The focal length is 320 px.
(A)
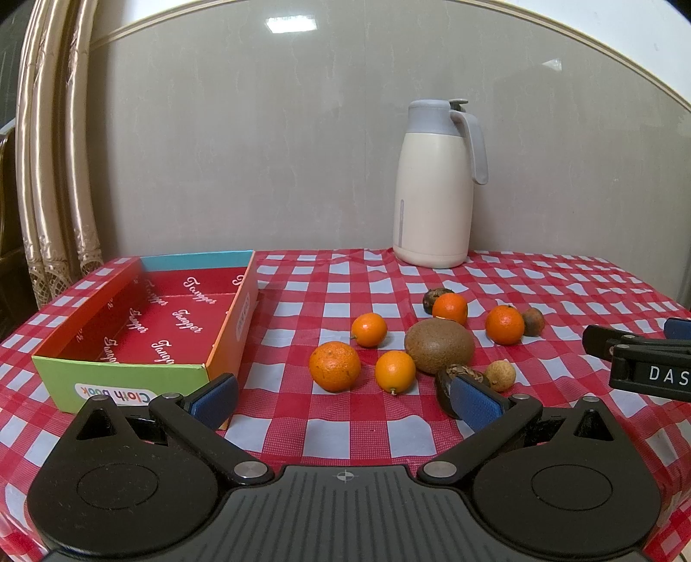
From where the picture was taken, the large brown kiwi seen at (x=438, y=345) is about twenty-five centimetres away.
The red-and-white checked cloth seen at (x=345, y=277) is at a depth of forty-six centimetres.
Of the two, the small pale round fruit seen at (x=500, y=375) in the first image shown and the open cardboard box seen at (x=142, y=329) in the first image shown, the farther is the open cardboard box.
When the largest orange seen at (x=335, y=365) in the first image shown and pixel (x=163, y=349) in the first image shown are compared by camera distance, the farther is pixel (x=163, y=349) in the first image shown.
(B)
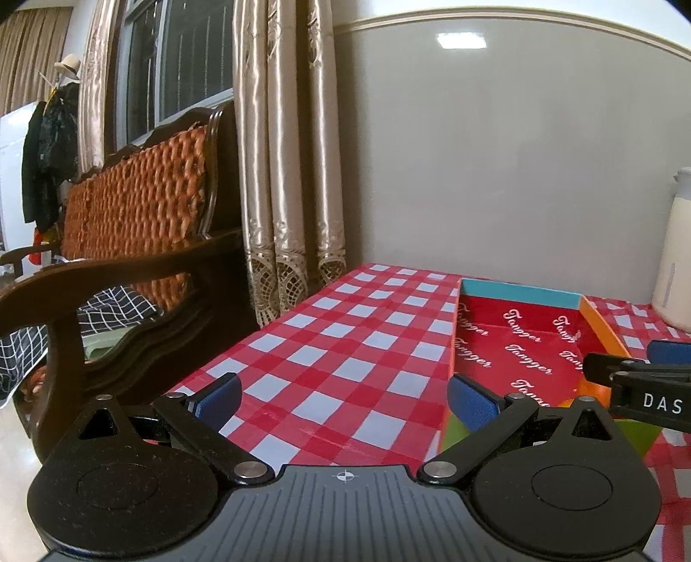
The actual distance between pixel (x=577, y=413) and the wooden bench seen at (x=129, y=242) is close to one hundred eight centimetres.
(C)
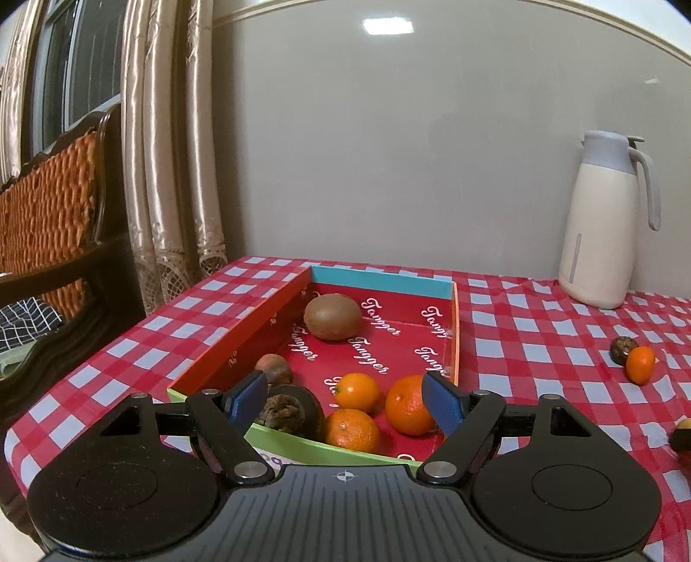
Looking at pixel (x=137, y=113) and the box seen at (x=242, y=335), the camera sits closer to the box seen at (x=242, y=335).
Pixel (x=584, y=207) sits thirty-six centimetres from the camera.
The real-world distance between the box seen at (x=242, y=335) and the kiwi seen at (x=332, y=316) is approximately nine centimetres.
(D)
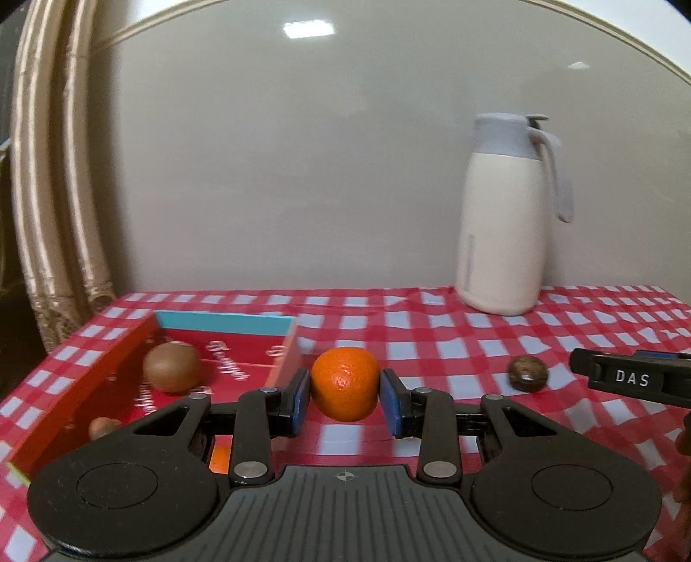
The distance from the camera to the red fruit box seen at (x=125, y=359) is twenty-six centimetres.
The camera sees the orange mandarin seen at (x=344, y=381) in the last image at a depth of fourteen centimetres.
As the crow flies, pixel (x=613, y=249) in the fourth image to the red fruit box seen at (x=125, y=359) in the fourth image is seventy-eight centimetres.
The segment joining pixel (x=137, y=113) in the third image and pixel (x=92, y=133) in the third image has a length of twenty-five centimetres.
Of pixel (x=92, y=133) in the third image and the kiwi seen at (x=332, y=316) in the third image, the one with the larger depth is pixel (x=92, y=133) in the third image.
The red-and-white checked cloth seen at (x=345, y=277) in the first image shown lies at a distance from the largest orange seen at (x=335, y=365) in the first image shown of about twenty-four centimetres.
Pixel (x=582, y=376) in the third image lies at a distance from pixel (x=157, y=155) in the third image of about seventy centimetres.
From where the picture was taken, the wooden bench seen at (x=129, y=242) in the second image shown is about eighty-three centimetres away.
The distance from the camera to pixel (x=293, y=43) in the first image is forty-six centimetres.
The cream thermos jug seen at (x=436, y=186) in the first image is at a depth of forty-four centimetres.
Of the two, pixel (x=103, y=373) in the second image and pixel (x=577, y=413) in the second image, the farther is pixel (x=103, y=373) in the second image.
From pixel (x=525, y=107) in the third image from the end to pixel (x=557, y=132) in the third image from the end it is seven centimetres.
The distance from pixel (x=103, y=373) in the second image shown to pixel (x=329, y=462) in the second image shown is fifty-three centimetres.
